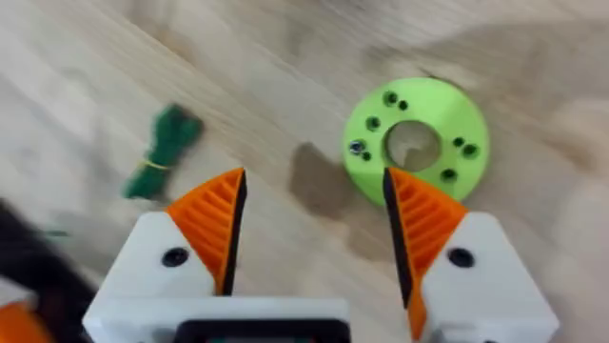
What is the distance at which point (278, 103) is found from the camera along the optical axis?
271mm

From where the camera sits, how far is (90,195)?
366mm

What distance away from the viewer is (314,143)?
0.266m

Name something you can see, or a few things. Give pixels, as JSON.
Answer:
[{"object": "lime-green plastic ring", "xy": [417, 140]}]

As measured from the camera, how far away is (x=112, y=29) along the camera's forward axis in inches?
12.46

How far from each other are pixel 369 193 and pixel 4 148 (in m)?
0.432

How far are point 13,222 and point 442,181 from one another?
48.1cm

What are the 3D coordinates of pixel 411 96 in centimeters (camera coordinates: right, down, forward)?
(6.4, -4.3, 21.6)

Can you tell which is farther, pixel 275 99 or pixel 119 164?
pixel 119 164

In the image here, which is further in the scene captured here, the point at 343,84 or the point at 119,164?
the point at 119,164

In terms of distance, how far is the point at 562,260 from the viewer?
0.732 ft

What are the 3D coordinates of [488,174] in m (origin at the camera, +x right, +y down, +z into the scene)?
(0.118, 0.006, 0.228)

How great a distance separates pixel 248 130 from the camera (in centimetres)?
28.5

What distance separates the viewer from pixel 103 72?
33.0 centimetres

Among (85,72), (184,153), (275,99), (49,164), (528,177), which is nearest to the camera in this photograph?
(528,177)

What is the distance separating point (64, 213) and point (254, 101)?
10.79 inches

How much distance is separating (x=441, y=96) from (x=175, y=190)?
0.794ft

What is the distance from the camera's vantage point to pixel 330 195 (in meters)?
0.270
